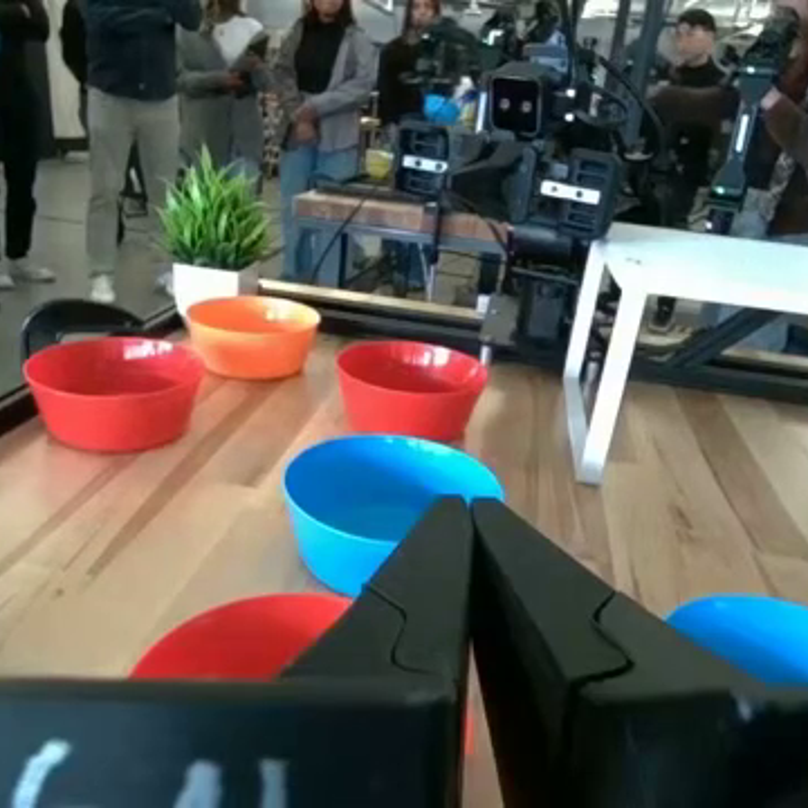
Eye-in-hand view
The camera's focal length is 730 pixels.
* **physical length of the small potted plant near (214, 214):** 13.9 centimeters.
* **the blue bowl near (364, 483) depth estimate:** 45.4 centimeters.
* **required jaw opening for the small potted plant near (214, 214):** 9.9 centimeters.
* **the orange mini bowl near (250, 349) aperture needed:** 10.5 centimeters.
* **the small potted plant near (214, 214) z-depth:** 70.5 centimeters.
